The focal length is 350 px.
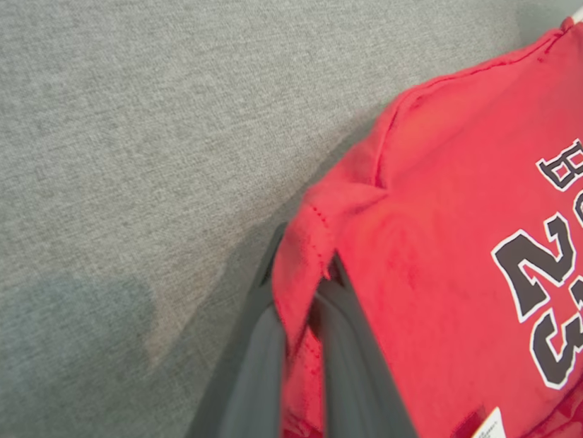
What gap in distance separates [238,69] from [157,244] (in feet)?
0.261

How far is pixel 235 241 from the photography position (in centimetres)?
12.5

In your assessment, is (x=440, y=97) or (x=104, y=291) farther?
(x=440, y=97)

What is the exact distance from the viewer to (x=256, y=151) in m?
0.137

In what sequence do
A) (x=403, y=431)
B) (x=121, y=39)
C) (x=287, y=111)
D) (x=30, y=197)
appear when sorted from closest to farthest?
(x=403, y=431) < (x=30, y=197) < (x=121, y=39) < (x=287, y=111)

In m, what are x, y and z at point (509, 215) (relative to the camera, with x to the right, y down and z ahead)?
(0.122, -0.002, 0.193)

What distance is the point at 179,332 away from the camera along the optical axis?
0.363ft

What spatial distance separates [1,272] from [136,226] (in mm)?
38

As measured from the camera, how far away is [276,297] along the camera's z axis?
0.074 meters

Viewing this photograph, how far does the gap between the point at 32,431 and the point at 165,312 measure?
4.6cm

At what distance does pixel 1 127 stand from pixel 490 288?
213 mm

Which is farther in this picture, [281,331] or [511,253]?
[511,253]

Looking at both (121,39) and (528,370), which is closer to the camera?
(121,39)

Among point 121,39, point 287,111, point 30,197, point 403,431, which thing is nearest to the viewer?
point 403,431

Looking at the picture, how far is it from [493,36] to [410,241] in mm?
189

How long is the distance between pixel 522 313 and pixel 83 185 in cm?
21.2

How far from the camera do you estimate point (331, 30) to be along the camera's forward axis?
172mm

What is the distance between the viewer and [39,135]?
105mm

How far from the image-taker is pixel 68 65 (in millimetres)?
114

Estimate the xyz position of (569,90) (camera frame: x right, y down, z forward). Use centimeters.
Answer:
(19.7, -9.1, 24.0)

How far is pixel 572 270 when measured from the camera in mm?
210

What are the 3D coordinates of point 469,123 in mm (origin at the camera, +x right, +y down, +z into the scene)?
(96, -51, 185)

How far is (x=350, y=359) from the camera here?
65 millimetres
